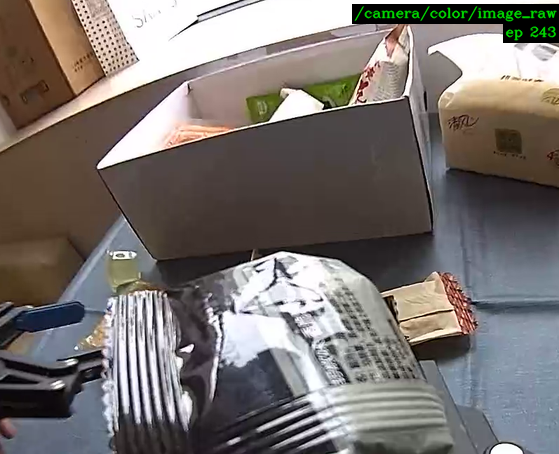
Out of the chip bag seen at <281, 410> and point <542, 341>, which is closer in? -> The chip bag seen at <281, 410>
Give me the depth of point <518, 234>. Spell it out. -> Thirty centimetres
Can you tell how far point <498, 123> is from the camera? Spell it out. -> Thirty-two centimetres
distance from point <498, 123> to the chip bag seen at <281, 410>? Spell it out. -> Thirty-four centimetres
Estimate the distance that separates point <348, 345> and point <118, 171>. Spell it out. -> Thirty-five centimetres
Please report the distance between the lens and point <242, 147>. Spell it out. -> Thirty-three centimetres
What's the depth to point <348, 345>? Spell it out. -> Seven centimetres
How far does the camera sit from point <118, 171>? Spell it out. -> Thirty-eight centimetres
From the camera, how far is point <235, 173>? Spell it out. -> Thirty-five centimetres
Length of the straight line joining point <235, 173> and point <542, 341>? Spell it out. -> Twenty-six centimetres
